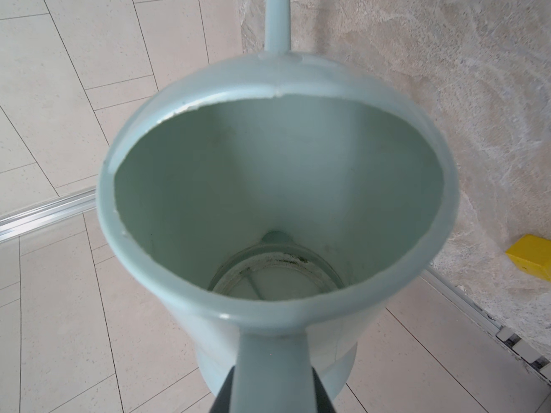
(1) farther from camera: the spot at (x=538, y=362) or the yellow block at (x=536, y=257)? Use a full sentence.
Solution: In this photo, of the spot at (x=538, y=362) and the yellow block at (x=536, y=257), the more distant one is the spot at (x=538, y=362).
(2) Determine whether the spot at (x=464, y=167) is positioned farther from the camera than the spot at (x=121, y=303). True or false?
Solution: false
(3) Looking at this photo, what's the depth of the spot at (x=364, y=46)? Use a full sentence.
Solution: In this image, the depth of the spot at (x=364, y=46) is roughly 0.353 meters.
